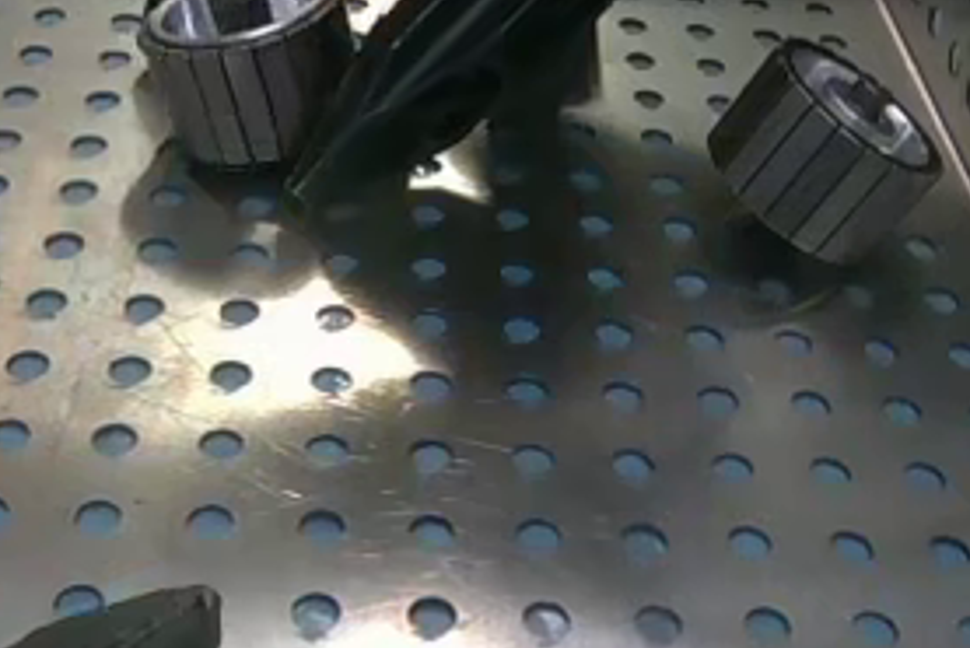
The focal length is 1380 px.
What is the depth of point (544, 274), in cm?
22.7
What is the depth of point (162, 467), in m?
0.186
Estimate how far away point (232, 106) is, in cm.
23.0
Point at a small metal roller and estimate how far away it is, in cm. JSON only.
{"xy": [817, 145], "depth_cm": 22.3}
